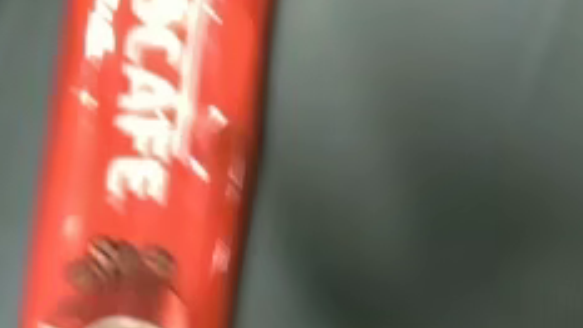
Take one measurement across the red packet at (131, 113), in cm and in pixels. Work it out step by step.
True size ≈ 3.0 cm
Edges: (54, 102), (257, 131)
Apparent size = √((257 − 54)² + (131 − 102)²) = 205 px
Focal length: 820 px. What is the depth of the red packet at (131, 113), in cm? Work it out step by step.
Distance = focal length × true size / apparent size = 820 × 3.0 / 205 = 12.0 cm
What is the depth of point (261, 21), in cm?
12.4
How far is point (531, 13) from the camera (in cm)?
13.2
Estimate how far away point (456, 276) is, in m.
0.131
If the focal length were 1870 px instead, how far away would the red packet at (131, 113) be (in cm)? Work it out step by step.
Distance = focal length × true size / apparent size = 1870 × 3.0 / 205 = 27.4 cm
